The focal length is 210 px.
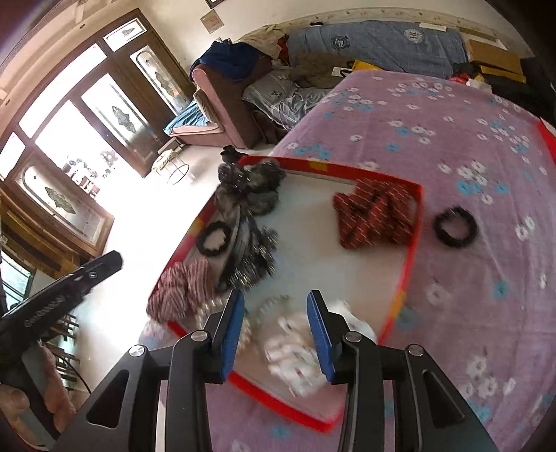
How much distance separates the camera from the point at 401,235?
18.2 centimetres

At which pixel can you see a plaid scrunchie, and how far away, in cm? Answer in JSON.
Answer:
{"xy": [181, 290], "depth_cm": 22.9}

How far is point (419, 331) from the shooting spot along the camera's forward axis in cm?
15.3

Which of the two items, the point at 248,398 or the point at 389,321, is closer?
the point at 389,321

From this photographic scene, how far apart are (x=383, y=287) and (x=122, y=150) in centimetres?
354.1

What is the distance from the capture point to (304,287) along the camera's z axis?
21.4cm

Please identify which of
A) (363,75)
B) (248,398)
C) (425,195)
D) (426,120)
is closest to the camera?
(248,398)

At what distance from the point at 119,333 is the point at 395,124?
221.1 centimetres

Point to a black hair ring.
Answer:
(214, 238)

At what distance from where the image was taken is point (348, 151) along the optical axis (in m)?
0.30

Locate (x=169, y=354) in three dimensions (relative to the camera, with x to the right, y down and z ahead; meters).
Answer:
(-0.041, 0.045, 0.068)

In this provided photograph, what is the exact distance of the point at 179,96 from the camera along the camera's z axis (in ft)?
8.69

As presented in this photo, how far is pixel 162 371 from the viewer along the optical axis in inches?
2.42

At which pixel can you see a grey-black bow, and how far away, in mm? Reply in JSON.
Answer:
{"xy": [250, 188], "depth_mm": 253}

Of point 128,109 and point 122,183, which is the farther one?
point 122,183

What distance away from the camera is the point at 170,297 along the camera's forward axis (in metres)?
0.22

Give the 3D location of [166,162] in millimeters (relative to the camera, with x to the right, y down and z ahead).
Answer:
(-1163, -836, 1985)

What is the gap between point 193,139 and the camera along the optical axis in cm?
231.8

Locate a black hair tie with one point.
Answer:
[454, 227]

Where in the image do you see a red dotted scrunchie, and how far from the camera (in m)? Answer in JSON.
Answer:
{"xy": [377, 214], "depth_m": 0.189}

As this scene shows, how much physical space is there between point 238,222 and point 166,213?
1999mm

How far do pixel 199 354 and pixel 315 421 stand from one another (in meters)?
0.15

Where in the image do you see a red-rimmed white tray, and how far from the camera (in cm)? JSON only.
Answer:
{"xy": [412, 243], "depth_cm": 17.8}
